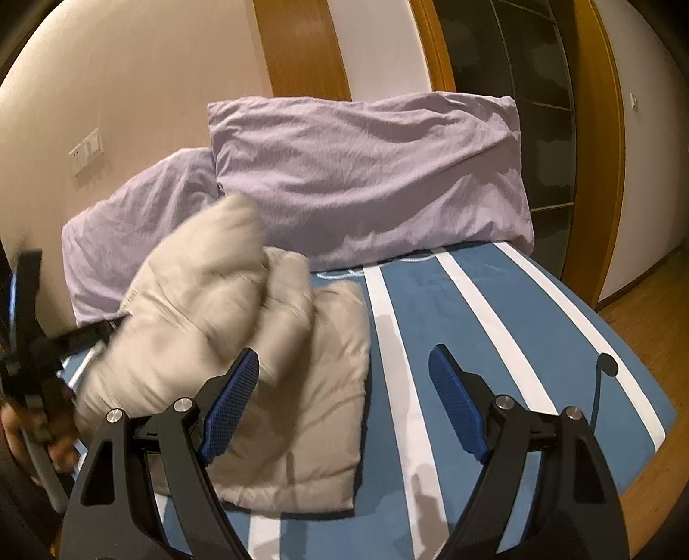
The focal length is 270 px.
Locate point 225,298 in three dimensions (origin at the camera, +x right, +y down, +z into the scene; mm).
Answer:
(-82, 13, 174)

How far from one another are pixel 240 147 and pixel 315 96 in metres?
0.196

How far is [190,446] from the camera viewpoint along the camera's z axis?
0.052m

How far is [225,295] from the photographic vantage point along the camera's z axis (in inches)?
6.92

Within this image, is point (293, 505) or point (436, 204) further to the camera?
point (436, 204)

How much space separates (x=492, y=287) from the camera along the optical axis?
0.346 metres

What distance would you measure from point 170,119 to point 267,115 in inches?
11.64

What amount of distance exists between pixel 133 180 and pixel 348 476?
26.06 inches

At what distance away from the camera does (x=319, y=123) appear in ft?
1.307

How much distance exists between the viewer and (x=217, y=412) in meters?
0.069

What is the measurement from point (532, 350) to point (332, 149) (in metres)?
0.410

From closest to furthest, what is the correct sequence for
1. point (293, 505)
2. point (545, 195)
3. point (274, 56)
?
point (293, 505) → point (274, 56) → point (545, 195)

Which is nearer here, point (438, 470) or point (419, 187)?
point (438, 470)

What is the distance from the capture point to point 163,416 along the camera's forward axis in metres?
0.060

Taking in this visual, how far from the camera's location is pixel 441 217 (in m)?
0.434

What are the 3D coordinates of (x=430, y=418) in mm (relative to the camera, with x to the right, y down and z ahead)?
(79, 126, 210)

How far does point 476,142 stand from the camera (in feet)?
1.359

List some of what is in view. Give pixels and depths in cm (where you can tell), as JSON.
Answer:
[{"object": "beige jacket", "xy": [241, 344]}, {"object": "bed", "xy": [495, 309], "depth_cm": 30.6}, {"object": "wall", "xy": [129, 85]}]
